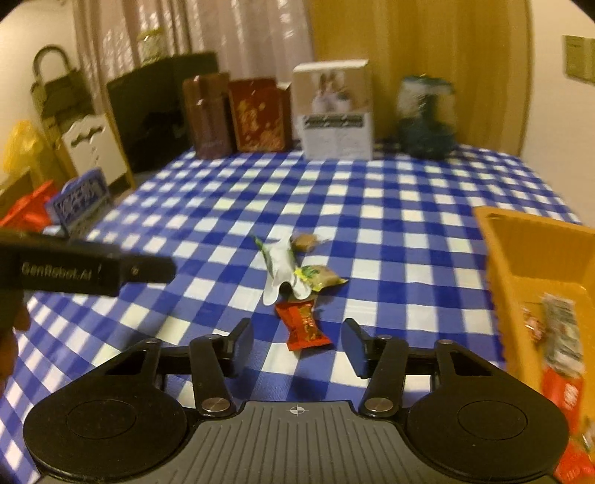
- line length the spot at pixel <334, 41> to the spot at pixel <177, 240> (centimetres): 50
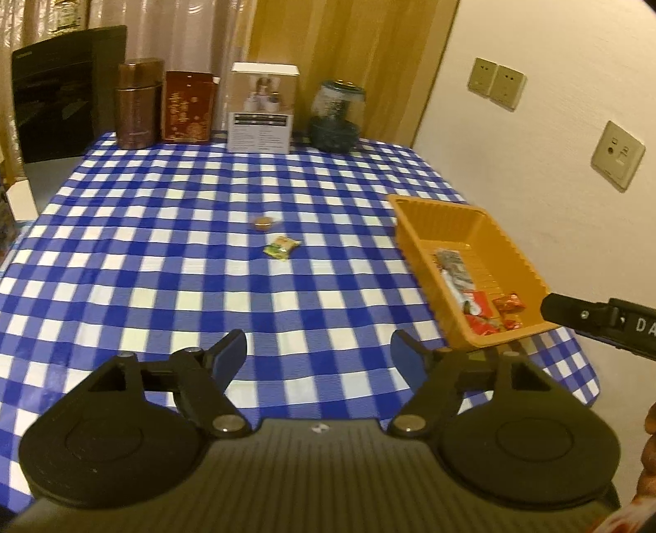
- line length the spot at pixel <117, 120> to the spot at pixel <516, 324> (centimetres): 81
